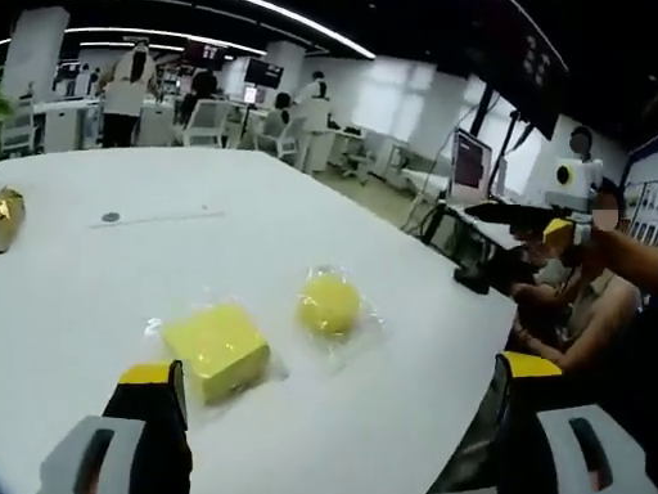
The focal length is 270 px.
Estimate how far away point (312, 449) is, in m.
0.184
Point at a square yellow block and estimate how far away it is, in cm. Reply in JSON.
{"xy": [225, 350], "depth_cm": 21.1}
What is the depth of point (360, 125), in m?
5.249
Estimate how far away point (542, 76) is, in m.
0.622
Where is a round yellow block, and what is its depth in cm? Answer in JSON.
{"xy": [330, 300], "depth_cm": 32.9}
